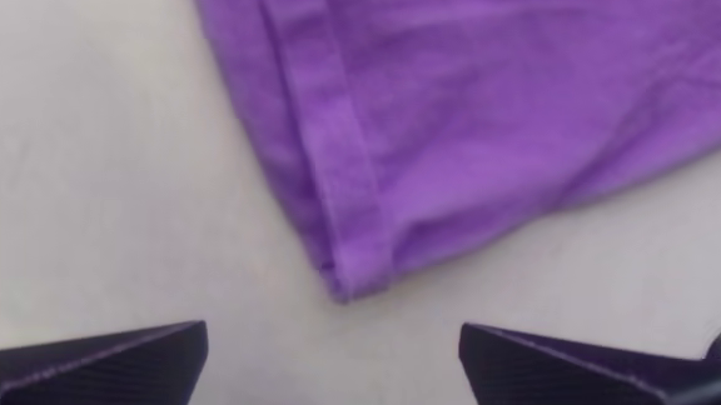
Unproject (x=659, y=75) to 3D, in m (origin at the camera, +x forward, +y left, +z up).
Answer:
(0.145, -0.126, 0.055)

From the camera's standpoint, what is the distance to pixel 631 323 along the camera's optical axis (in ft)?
0.683

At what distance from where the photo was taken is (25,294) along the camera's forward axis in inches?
5.56

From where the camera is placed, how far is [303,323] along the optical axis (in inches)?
6.59

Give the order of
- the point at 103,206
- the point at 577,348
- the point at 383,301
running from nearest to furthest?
the point at 577,348 → the point at 103,206 → the point at 383,301

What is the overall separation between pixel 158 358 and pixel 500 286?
143mm

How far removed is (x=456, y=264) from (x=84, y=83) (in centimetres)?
15.3

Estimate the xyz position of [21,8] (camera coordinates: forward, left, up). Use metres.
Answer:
(0.102, 0.113, 0.069)

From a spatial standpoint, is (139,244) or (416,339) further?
(416,339)

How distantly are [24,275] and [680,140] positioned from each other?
0.968 ft

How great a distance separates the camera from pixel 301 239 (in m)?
0.152

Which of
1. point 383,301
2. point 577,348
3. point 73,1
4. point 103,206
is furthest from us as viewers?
point 383,301

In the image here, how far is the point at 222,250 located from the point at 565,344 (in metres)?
0.118

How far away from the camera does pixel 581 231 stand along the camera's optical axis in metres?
0.174

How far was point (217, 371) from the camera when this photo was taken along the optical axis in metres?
0.171

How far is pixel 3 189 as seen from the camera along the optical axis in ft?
0.406

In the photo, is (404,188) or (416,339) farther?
(416,339)

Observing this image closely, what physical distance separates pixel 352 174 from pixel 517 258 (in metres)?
0.085

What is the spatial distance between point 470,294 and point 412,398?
6.4cm

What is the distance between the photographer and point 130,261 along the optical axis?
0.145 m

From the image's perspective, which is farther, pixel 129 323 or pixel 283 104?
pixel 129 323

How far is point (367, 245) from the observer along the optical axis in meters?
0.137

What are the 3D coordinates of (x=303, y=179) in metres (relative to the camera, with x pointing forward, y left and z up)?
(0.137, 0.018, 0.007)
